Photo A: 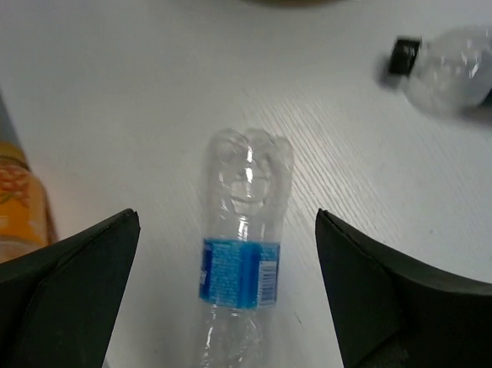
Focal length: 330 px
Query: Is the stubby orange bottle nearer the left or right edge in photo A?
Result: left
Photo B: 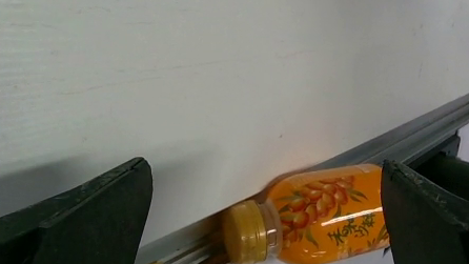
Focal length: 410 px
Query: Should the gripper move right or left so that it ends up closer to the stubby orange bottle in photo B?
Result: right
